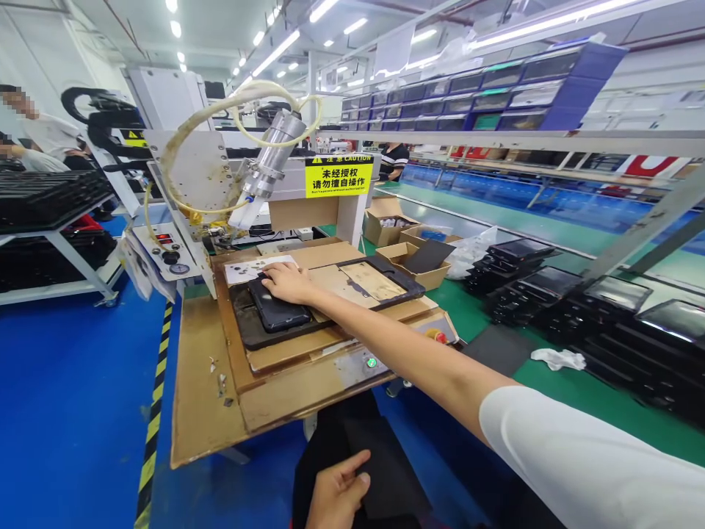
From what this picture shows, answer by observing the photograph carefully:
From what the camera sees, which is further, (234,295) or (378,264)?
(378,264)

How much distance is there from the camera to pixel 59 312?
4.416ft

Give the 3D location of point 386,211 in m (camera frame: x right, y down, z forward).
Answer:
(0.152, -0.326, 1.085)

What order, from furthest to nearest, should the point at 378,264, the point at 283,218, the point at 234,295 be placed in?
the point at 283,218 → the point at 378,264 → the point at 234,295

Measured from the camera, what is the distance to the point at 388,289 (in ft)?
1.80

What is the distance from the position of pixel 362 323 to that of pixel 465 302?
0.55 m

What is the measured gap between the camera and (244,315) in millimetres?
417

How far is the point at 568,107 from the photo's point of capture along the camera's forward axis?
0.73 m

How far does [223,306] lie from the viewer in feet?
1.67

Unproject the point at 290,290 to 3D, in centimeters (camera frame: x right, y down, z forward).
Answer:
(-11.5, 6.3, 41.3)

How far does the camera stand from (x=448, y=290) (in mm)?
858

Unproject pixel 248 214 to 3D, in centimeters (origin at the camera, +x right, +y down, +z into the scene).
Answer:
(-19.6, -12.4, 40.4)

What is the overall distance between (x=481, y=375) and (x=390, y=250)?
0.57m

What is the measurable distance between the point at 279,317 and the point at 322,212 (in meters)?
0.53

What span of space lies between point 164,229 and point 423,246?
0.75 meters

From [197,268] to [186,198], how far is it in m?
0.30

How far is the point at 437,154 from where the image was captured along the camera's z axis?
25.108 feet

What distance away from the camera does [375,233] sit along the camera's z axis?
1035mm

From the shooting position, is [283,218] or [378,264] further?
[283,218]

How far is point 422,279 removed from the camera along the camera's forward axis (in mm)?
700

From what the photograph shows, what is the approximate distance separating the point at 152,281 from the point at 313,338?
1.528 feet

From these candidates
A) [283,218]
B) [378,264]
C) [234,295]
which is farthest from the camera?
[283,218]
